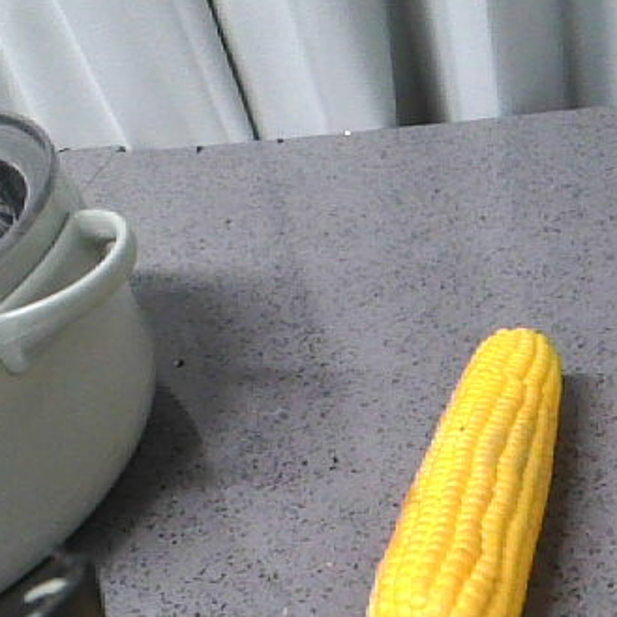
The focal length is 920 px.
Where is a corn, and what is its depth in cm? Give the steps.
Position in the image: (475, 497)
Opposite edges: (410, 490), (542, 524)
Span in the image = sqrt((542 - 410)**2 + (524 - 490)**2) = 136 px
True span ~ 4.9 cm
Depth = focal length * true span / span in the image = 920 * 4.9 / 136 = 33.1 cm
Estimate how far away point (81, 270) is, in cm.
35.8
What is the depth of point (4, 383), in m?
0.332
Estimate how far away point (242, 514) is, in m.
0.394
